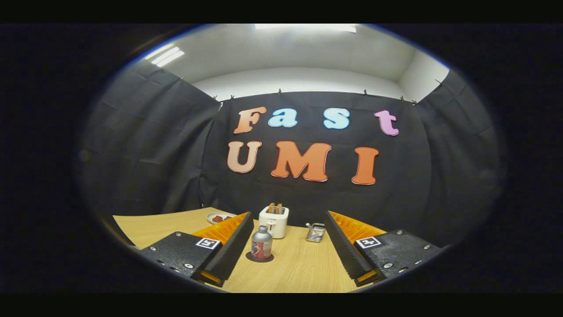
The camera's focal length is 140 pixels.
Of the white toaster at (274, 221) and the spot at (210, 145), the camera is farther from the spot at (210, 145).
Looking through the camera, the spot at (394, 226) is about 73.7 cm away.
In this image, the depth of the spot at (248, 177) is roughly 107.7 cm.
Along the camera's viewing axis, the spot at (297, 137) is 100.9 cm out.
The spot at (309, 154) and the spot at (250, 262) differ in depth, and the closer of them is the spot at (250, 262).
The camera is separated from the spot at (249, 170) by 107.9 cm.
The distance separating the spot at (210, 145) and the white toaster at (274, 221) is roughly 95.2 cm.
